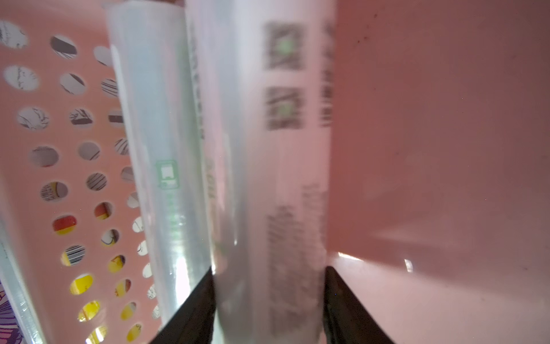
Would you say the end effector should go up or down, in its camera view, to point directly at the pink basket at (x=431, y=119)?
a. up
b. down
a
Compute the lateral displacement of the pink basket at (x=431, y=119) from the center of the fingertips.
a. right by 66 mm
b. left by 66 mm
a
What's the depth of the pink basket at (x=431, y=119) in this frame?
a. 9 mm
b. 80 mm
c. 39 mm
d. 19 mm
b
